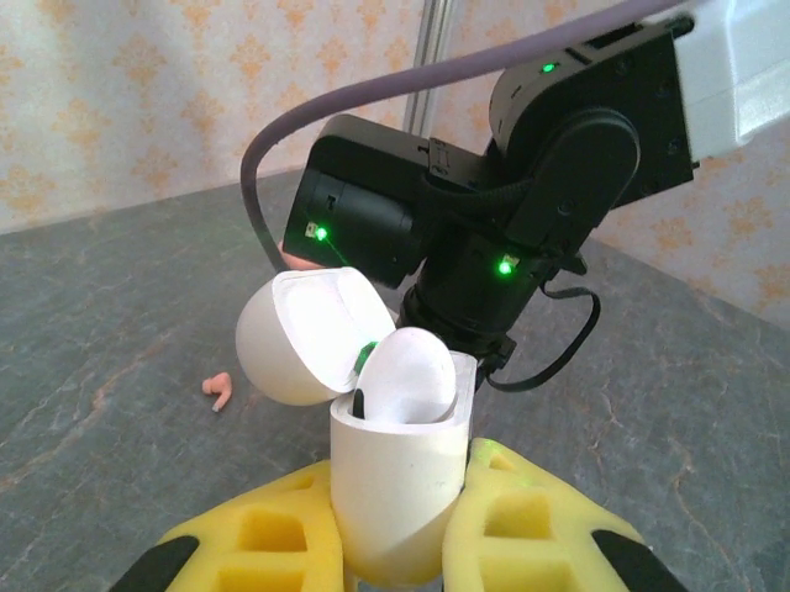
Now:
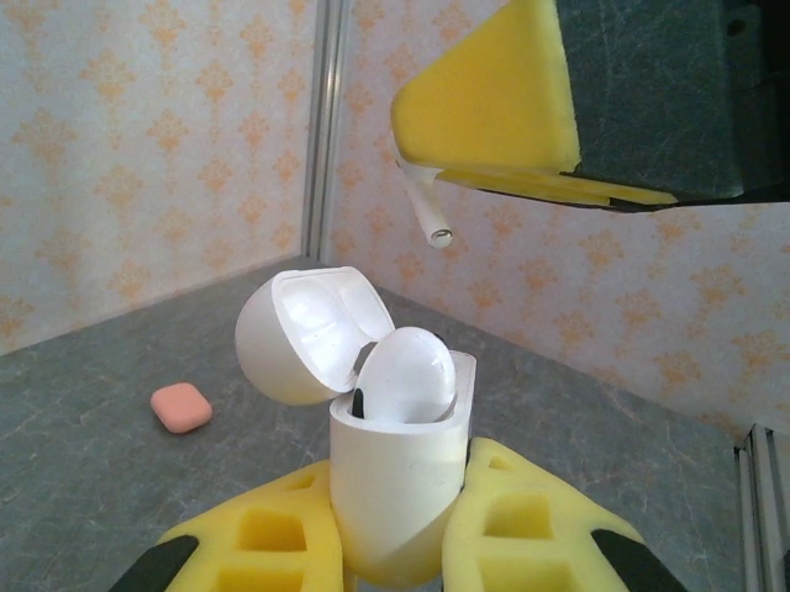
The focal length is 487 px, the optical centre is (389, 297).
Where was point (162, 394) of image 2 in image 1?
hidden
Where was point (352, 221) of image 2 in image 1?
[454, 116]
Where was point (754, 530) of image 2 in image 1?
out of view
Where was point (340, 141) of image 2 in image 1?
[451, 30]
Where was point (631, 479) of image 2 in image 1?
[713, 368]
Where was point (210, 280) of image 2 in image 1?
hidden
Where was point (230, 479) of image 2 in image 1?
hidden
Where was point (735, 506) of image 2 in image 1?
out of view
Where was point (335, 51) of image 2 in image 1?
out of view
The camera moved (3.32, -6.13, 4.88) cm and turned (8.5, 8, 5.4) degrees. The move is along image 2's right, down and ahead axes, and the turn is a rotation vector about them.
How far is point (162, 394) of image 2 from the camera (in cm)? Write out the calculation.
Same point in image 1: hidden, so can't triangulate
Depth: about 47.3 cm
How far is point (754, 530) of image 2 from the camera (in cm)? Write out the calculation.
Same point in image 1: out of view, so can't triangulate
Depth: about 46.2 cm
